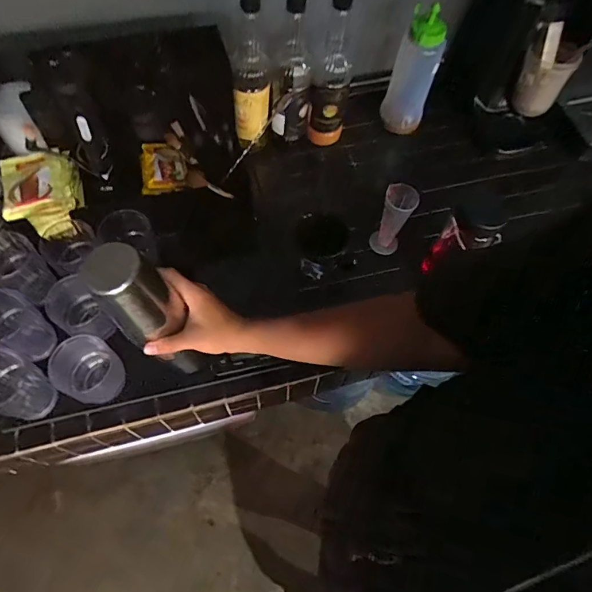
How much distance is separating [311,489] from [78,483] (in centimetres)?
76.0

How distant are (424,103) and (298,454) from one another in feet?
3.847

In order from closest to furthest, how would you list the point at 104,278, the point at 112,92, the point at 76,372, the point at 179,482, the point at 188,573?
the point at 104,278, the point at 76,372, the point at 112,92, the point at 188,573, the point at 179,482

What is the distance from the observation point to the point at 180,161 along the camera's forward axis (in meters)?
0.749

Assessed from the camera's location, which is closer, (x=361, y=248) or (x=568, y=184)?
(x=361, y=248)

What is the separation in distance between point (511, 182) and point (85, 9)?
2.849ft

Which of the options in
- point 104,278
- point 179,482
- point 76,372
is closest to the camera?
point 104,278

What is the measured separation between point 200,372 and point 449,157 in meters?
0.722

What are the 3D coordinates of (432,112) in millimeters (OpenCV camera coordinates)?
(309, -416, 993)

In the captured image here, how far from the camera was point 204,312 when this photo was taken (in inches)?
21.06

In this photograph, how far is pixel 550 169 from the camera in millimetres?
899

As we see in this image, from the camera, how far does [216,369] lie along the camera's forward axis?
664 millimetres

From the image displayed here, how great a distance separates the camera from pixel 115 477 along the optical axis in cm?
138.4

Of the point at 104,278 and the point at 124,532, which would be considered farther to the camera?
the point at 124,532

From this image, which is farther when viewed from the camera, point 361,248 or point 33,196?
point 361,248

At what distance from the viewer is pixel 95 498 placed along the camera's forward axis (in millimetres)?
1349

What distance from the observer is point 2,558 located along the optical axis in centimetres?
131.8

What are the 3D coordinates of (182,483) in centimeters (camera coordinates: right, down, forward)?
(-38.6, 63.9, 143.5)

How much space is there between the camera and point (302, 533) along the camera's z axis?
1.356 meters

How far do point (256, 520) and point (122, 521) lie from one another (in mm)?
422

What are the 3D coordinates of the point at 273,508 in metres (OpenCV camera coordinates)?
(-0.076, 0.691, 1.379)

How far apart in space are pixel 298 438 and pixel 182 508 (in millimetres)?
446

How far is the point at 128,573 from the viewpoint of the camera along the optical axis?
4.081 ft
